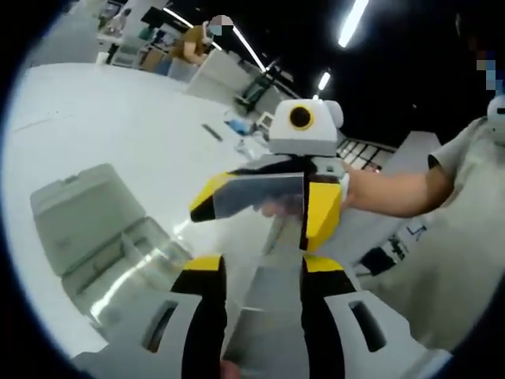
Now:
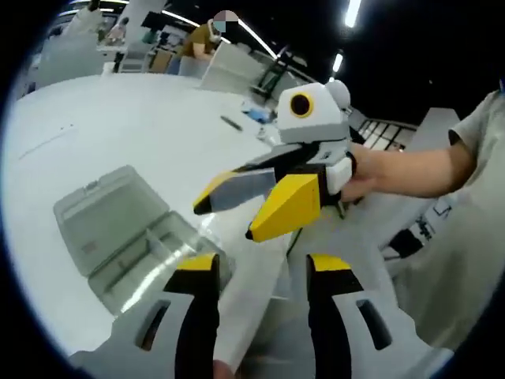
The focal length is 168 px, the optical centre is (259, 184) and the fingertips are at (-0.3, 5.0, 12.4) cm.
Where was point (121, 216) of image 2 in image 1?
[98, 216]
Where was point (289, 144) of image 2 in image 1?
[280, 155]
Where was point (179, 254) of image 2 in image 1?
[150, 259]
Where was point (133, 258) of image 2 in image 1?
[107, 261]
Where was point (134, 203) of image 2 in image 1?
[111, 204]
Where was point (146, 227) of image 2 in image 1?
[121, 230]
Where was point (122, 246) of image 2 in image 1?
[97, 248]
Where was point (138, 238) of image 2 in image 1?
[113, 240]
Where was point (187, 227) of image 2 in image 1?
[160, 233]
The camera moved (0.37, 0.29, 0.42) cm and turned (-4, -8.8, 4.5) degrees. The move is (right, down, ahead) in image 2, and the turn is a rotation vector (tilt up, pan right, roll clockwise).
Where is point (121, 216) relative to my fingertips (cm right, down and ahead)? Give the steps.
Match in image 1: (98, 216)
Lens distortion: too large to triangulate
Estimated depth ≈ 17.6 cm
Right of the camera ≈ -19.6 cm
Down from the camera ≈ 4.7 cm
Offset = (right, down, depth) − fingertips = (-19.6, 4.7, 17.6) − (-0.3, 5.0, 12.4) = (-19.3, -0.3, 5.2) cm
Between the fingers? no
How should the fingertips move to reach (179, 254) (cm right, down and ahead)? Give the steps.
Match in image 1: (150, 259)
Lens distortion: too large to triangulate
Estimated depth ≈ 20.9 cm
Right of the camera ≈ -11.6 cm
Down from the camera ≈ 10.3 cm
Offset = (right, down, depth) − fingertips = (-11.6, 10.3, 20.9) − (-0.3, 5.0, 12.4) = (-11.3, 5.3, 8.5) cm
Between the fingers? no
